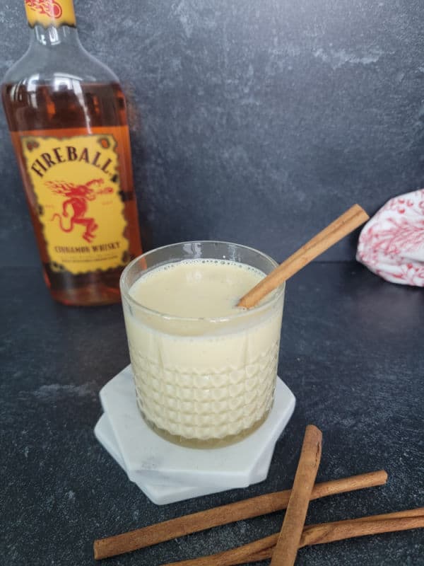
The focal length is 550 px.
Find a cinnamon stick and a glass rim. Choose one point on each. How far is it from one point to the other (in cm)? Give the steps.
Cinnamon stick: at (225, 514), depth ≈ 26.7 cm
Glass rim: at (200, 319), depth ≈ 25.6 cm
Difference across the image ≈ 9.6 cm
Depth difference = 26.7 - 25.6 = 1.1 cm
Straight-line distance = √(difference across the image² + depth difference²) = √(9.6² + 1.1²) = 9.7 cm
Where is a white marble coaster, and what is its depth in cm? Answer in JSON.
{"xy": [182, 459], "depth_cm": 28.8}
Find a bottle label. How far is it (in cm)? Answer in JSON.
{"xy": [78, 200], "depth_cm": 41.5}
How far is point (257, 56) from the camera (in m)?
0.44
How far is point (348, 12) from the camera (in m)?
0.42
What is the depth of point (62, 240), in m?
0.43
